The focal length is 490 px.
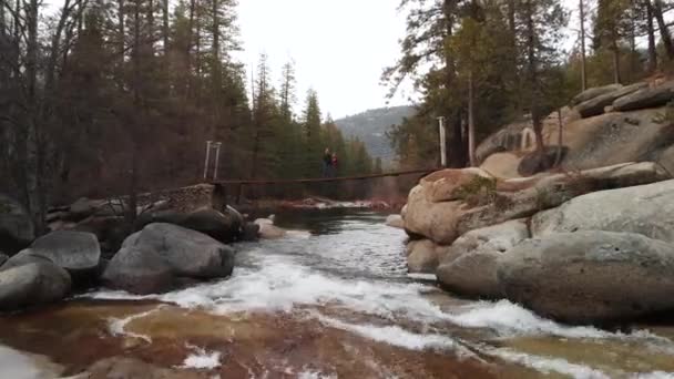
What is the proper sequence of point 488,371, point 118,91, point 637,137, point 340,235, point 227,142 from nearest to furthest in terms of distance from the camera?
point 488,371 → point 637,137 → point 118,91 → point 340,235 → point 227,142

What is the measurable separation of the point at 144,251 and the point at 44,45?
5073 millimetres

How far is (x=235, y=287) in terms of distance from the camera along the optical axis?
316 inches

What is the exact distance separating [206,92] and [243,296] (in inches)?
859

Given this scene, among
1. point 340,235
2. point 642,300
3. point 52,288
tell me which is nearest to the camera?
point 642,300

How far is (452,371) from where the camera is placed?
436cm

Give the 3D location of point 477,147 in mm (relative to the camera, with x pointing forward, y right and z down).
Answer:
(16703, 4733, -1403)

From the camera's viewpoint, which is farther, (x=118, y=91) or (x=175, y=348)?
(x=118, y=91)

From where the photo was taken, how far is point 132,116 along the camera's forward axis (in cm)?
1302

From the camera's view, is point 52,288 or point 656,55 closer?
point 52,288

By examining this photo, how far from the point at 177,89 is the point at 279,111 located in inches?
855

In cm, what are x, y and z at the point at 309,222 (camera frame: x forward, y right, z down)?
(2216, -122, 146)

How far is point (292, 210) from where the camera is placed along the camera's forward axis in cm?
3212

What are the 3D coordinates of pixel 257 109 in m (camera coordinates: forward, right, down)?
(33.31, -5.34, -5.41)

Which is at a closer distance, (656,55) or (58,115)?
(58,115)

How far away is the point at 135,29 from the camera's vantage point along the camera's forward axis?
42.7 ft

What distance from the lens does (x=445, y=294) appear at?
7516mm

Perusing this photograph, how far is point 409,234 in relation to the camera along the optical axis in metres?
11.6

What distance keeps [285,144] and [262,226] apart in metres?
25.1

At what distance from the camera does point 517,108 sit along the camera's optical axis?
1284 cm

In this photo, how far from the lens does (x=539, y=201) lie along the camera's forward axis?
8.38 meters

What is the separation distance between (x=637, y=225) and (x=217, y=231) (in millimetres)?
10757

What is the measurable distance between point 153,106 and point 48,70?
4376 mm
